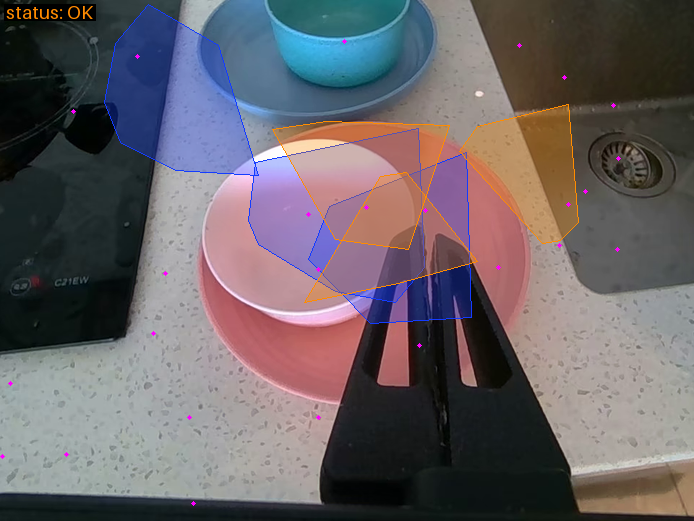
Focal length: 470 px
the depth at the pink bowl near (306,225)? It's roughly 0.302m from the lens.
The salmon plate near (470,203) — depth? The depth is 0.317m.
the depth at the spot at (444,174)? 0.331m, roughly.
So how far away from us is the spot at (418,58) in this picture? 0.387m, roughly.
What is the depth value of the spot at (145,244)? It's about 0.332m away.
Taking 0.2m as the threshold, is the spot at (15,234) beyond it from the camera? Yes.
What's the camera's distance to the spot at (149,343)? Somewhere near 0.296m.
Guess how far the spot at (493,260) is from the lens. 0.295m or so.
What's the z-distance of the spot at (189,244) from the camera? About 0.329m from the camera.
